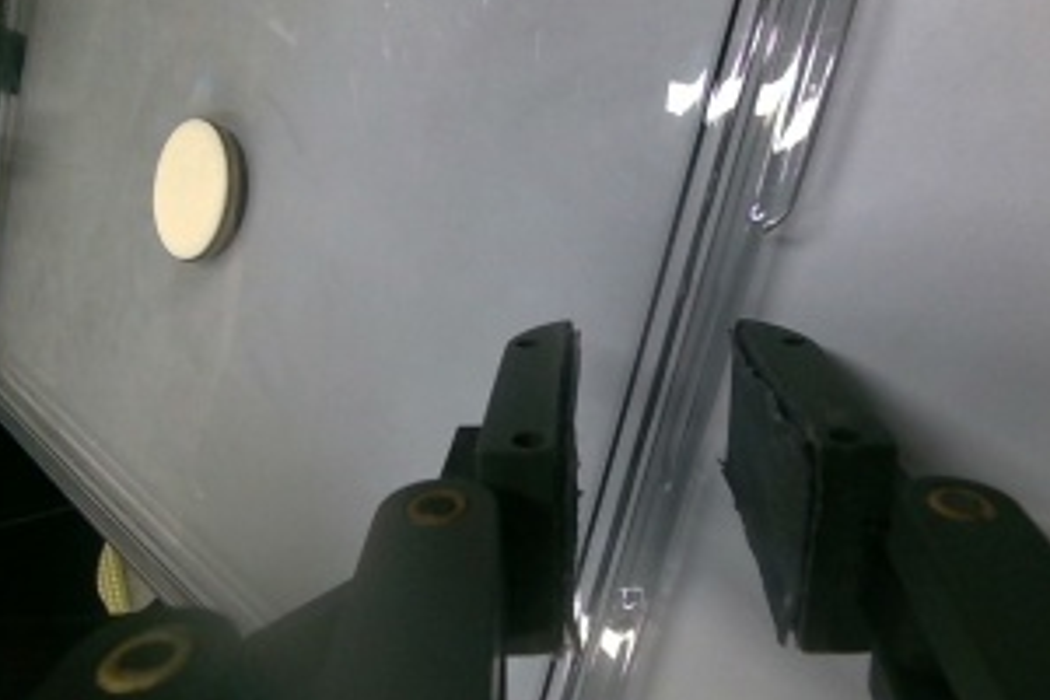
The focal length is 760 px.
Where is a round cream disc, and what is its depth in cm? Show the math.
Location: (197, 176)
Endpoints: (199, 120), (199, 257)
Size in the image = 257 - 120 = 137 px
Real size ≈ 3.4 cm
Distance from the camera = focal length · real size / size in the image = 760 · 3.4 / 137 = 18.9 cm
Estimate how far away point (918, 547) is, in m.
0.061
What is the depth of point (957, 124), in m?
0.091
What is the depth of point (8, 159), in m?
0.278
